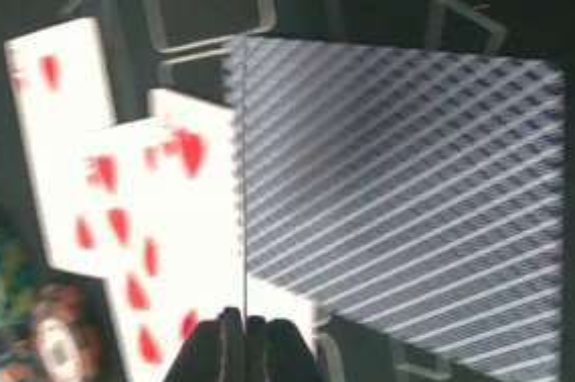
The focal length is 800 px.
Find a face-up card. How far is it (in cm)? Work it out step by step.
Location: (57, 61)
Edge pixels: (49, 29), (98, 275)
Span in the image = sqrt((98 - 49)^2 + (275 - 29)^2) = 251 px
Actual span ≈ 8.4 cm
Distance = focal length * actual span / span in the image = 800 * 8.4 / 251 = 26.8 cm
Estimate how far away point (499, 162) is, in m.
0.143
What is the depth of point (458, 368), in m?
0.158
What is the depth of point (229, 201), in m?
0.204
